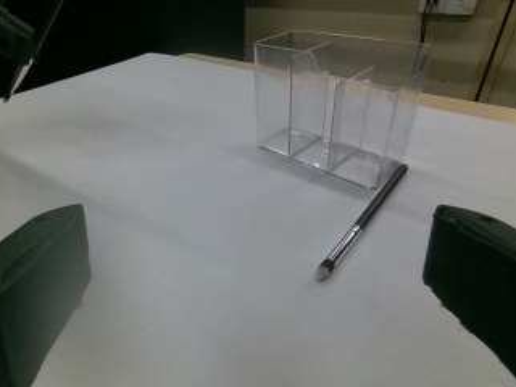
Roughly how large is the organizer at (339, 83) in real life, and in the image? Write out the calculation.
Physical size ≈ 13.0 cm
Edges: (257, 100), (414, 118)
Size in the image = √((414 - 257)² + (118 - 100)²) = 158 px
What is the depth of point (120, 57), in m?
1.009
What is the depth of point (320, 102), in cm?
27.6
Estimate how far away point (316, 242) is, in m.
0.238
